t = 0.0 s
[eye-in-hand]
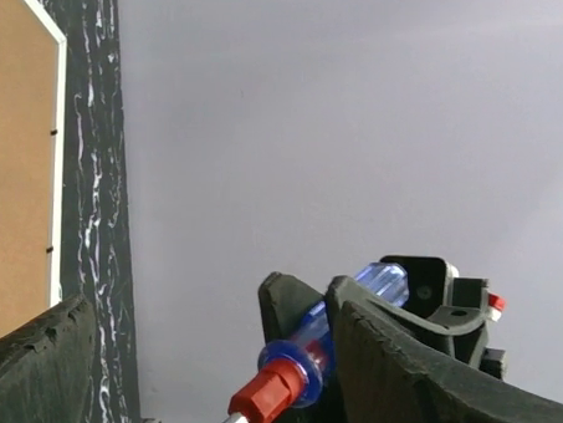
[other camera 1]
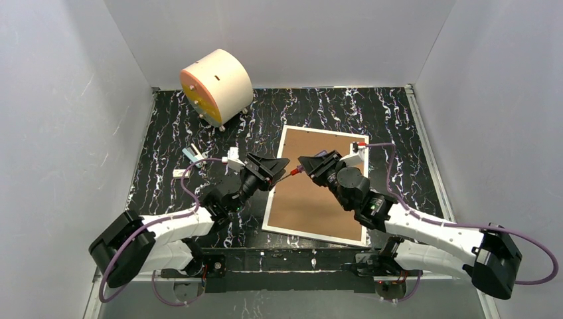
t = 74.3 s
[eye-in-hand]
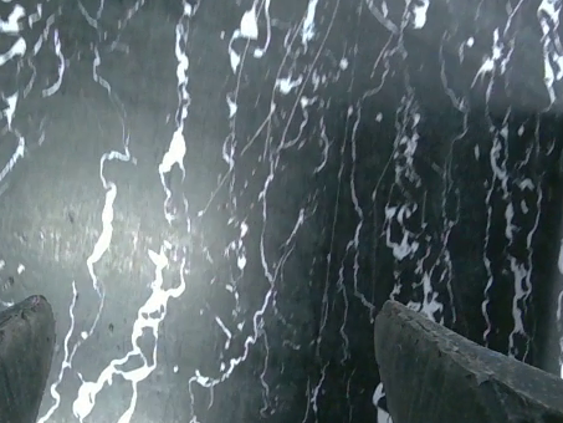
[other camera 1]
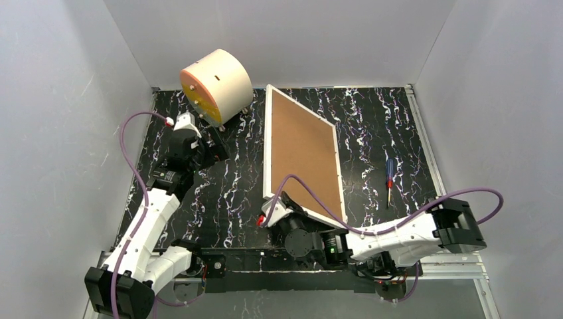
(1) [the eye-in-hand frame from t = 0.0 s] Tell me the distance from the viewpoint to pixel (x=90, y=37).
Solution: 59.5 centimetres
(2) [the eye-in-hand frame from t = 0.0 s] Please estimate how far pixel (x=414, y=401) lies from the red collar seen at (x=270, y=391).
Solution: 8.0 centimetres
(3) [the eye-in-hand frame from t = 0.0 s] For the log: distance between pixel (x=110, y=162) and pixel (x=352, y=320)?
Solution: 55.7 centimetres
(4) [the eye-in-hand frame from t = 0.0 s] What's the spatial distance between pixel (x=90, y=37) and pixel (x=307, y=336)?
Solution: 52.3 centimetres
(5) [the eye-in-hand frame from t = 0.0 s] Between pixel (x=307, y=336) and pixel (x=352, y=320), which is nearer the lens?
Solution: pixel (x=352, y=320)
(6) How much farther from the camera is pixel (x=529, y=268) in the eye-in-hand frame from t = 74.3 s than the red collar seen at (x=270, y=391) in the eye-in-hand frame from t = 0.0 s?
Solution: 33.1 centimetres
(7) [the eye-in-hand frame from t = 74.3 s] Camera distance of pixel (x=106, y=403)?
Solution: 30.5 centimetres
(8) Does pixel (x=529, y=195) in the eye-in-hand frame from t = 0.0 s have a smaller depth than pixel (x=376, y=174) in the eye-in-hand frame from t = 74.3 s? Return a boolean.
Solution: false
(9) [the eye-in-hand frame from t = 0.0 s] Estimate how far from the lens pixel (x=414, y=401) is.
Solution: 8.7 centimetres
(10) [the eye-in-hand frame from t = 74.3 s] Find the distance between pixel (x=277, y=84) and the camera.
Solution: 39.0 centimetres
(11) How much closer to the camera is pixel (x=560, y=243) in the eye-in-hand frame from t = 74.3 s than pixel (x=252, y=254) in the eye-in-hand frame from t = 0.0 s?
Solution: 20.9 centimetres
